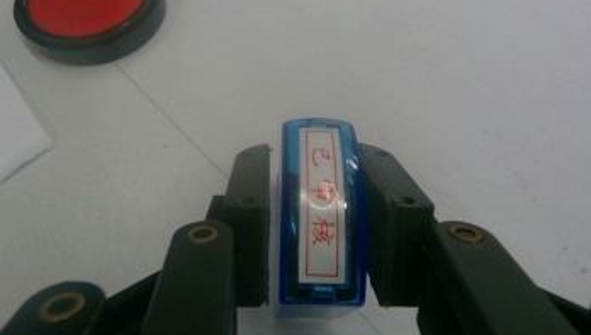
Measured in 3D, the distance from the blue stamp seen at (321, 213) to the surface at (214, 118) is 9.0cm.
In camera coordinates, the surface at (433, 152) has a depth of 15.7cm.
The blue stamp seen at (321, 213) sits 8.5cm from the camera.
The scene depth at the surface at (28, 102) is 15.7cm.
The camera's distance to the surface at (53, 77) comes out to 16.3cm.
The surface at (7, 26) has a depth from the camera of 17.4cm.
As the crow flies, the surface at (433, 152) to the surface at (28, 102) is 17.8cm.
